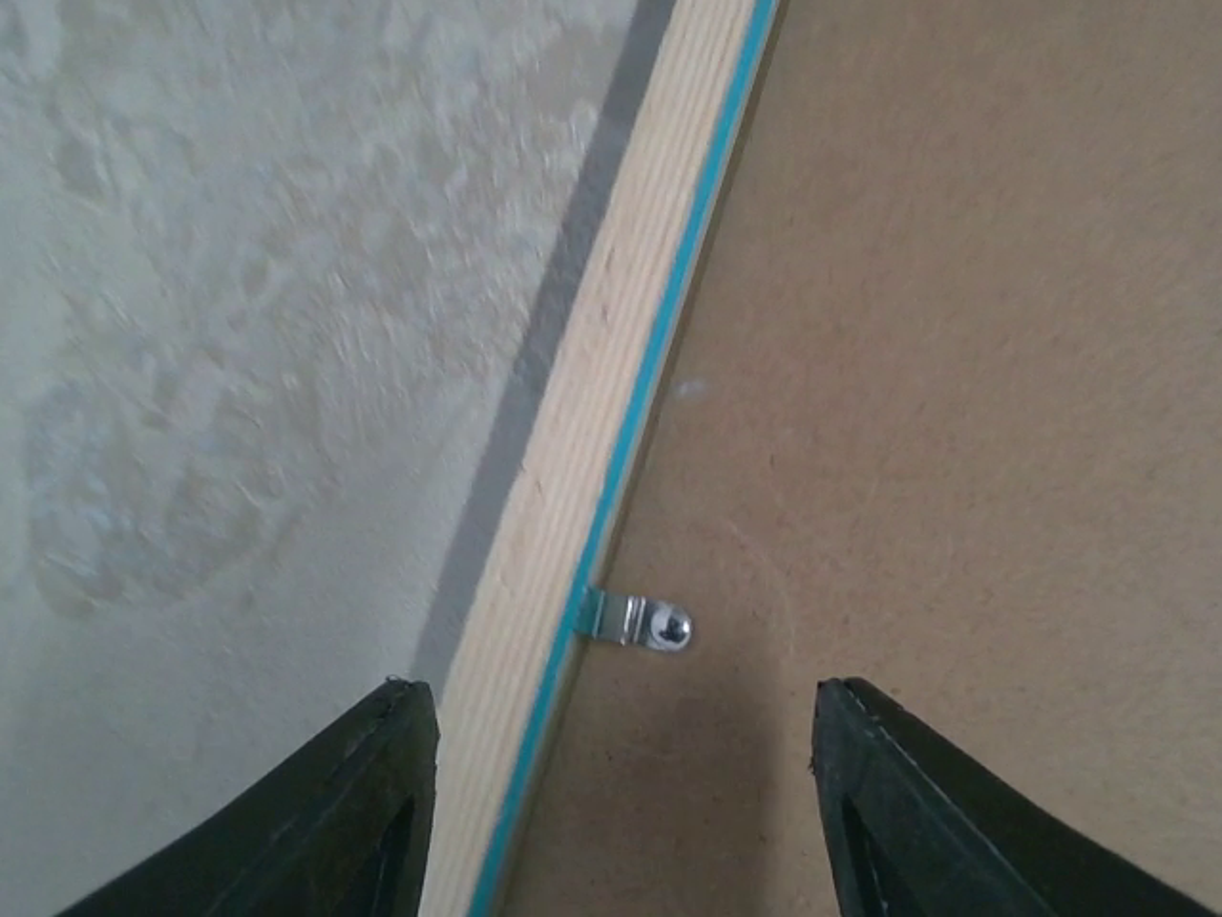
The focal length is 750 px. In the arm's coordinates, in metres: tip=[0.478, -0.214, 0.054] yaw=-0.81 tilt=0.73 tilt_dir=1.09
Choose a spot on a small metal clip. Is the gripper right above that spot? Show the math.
Small metal clip: at (617, 619)
Where the gripper would land: (666, 709)
Error right in the image ≈ -0.007 m
Error up in the image ≈ 0.014 m
Image right, in the arm's axes = (cos(yaw), sin(yaw)) = (cos(-0.81), sin(-0.81)) = (0.689, -0.724)
Image up, in the arm's axes = (-sin(yaw), cos(yaw)) = (0.724, 0.689)
Move = error right × image right + error up × image up = -0.007 × (0.689, -0.724) + 0.014 × (0.724, 0.689) = (0.005, 0.015) m
Target = tip + move = (0.478, -0.214) + (0.005, 0.015) = (0.483, -0.199) m
Distance to move = √(0.005² + 0.015²) = 0.016 m
Lined up (within 0.02 m)? 0.016 < 0.02, so yes
